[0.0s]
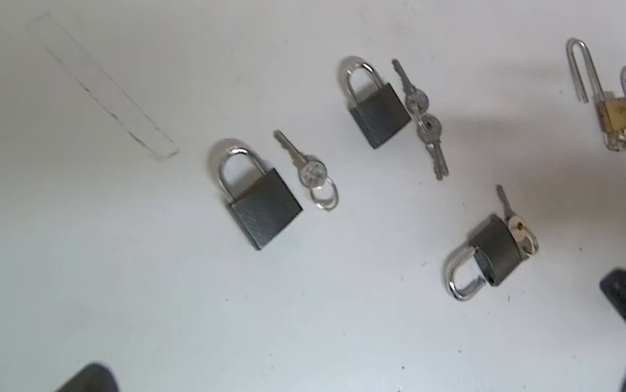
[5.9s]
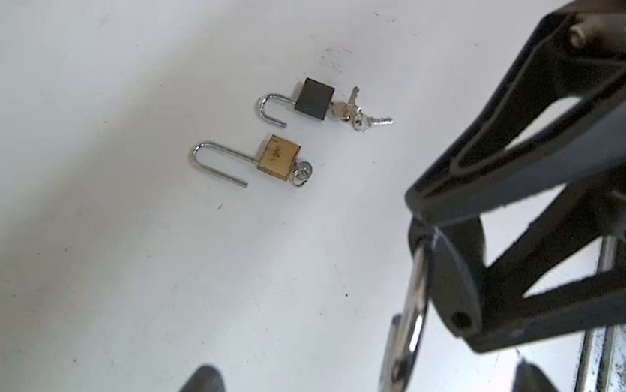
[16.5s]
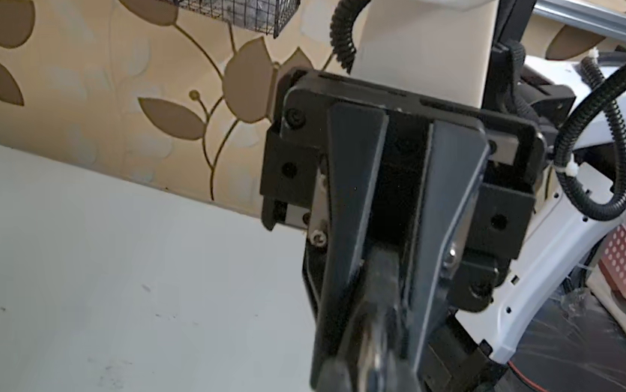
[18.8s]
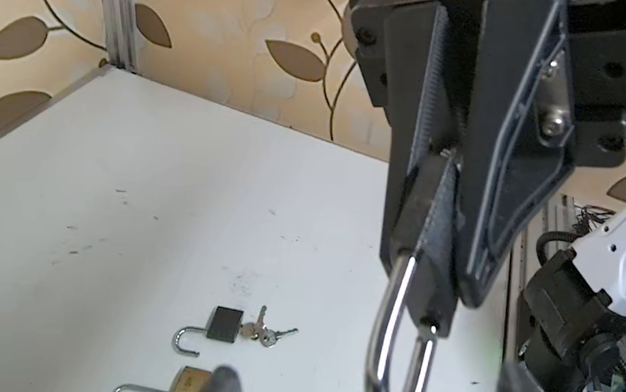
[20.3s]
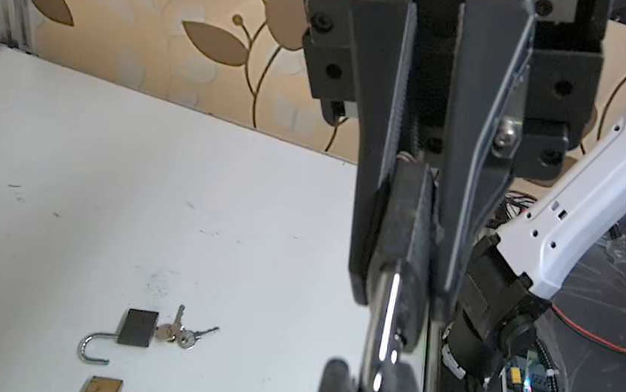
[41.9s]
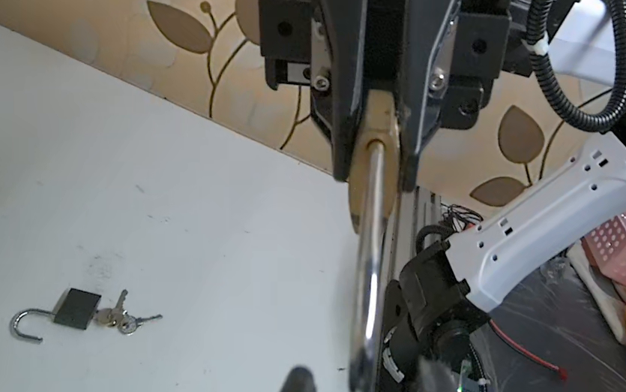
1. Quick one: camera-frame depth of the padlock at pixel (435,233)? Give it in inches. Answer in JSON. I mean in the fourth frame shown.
{"result_in": 4.6}
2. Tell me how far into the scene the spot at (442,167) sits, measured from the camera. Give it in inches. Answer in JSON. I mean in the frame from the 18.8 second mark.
{"result_in": 4.9}
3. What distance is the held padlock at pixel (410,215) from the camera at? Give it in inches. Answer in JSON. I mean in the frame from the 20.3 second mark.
{"result_in": 4.4}
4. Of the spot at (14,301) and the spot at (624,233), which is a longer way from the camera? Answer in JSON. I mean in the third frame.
{"result": "spot at (624,233)"}
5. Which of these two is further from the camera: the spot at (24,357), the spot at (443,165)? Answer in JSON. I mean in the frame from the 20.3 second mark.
{"result": "spot at (24,357)"}
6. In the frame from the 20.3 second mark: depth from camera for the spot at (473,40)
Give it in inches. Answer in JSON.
{"result_in": 5.1}
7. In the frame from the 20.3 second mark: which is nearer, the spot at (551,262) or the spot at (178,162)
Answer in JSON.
{"result": "spot at (551,262)"}
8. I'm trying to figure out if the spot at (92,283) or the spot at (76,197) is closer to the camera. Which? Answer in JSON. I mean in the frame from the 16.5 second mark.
{"result": "spot at (92,283)"}
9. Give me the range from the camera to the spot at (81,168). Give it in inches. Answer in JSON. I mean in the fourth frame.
{"result_in": 28.2}
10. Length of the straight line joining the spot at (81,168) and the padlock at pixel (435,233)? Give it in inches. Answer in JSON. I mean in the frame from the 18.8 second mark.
{"result_in": 27.0}
